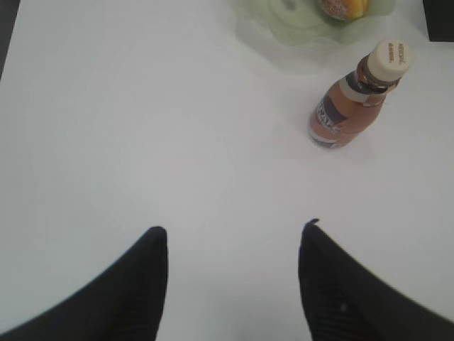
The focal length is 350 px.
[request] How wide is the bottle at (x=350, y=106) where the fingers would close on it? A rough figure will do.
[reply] about 5 cm
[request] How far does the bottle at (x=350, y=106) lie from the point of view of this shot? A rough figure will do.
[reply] about 34 cm
